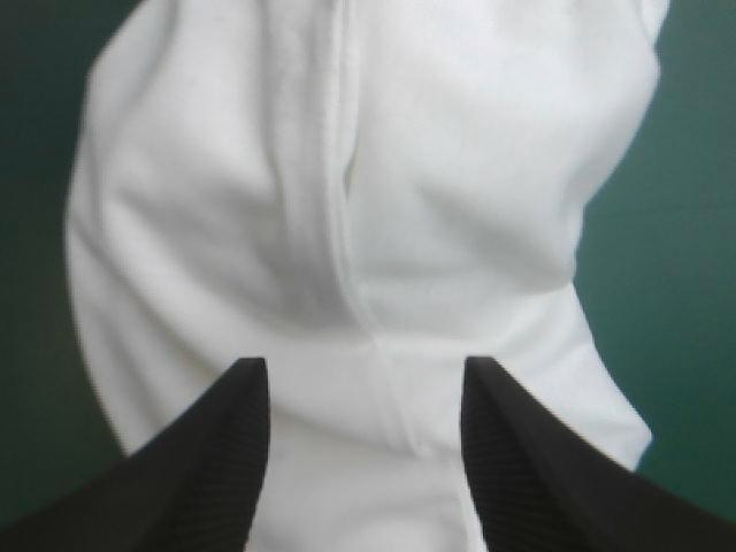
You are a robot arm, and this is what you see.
Operator: What distance separates the spot at (579, 357) from the camera in inches?
Robot: 8.0 inches.
Operator: How far away does the spot at (653, 407) sit from the point where this was shot in inches?
Robot: 8.2 inches.
Operator: How far away does the spot at (159, 399) sit from the point where this was shot in inches?
Robot: 7.8 inches.
